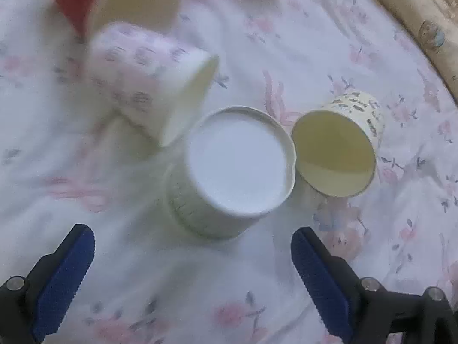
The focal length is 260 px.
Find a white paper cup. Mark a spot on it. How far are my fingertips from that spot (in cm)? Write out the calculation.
Where the fingertips would meet: at (191, 225), depth ≈ 13.1 cm
White paper cup: at (158, 79), depth ≈ 13.7 cm
Ahead = object depth − fingertip depth = 13.7 − 13.1 = 0.6 cm
Right of the fingertips ≈ -1.8 cm
Down from the fingertips ≈ -7.6 cm
Total distance = √(ahead² + right² + down²) = √(0.6² + (-1.8)² + (-7.6)²) = 7.8 cm
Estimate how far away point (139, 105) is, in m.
0.146
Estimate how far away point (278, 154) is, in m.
0.119
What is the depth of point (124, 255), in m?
0.162
